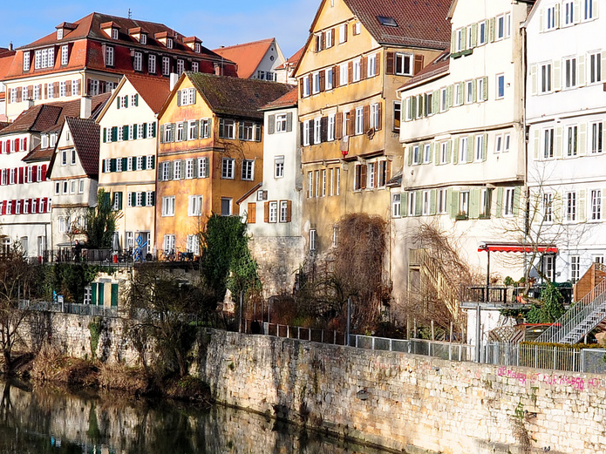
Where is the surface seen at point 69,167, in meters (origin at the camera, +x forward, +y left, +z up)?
(62.74, 12.11, 3.07)

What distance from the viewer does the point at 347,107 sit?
46.2 meters

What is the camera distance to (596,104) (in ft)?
106

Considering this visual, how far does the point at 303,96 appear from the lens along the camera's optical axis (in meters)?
49.7

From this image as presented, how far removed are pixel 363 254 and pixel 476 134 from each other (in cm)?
683

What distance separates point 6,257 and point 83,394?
10.5 m

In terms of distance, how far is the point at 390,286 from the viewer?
4115cm

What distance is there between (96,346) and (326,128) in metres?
12.2

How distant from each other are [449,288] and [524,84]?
6303 millimetres

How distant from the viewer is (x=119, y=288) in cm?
5070

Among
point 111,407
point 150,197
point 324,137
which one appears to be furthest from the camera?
point 150,197

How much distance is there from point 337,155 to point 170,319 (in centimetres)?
926

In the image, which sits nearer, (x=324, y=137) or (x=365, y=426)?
(x=365, y=426)

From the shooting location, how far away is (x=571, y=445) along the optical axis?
80.3ft

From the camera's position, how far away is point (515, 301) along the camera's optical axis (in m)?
32.3

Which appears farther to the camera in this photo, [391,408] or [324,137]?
[324,137]

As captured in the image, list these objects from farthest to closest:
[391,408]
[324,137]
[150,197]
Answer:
[150,197], [324,137], [391,408]

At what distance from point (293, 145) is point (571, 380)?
2691 cm

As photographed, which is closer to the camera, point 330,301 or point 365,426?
point 365,426

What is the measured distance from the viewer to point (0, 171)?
6820cm

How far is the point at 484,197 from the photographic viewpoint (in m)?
36.9

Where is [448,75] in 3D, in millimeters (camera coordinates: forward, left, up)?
(38983, -4637, 4838)

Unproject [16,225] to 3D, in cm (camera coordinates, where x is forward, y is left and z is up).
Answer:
(6584, 1562, 9)
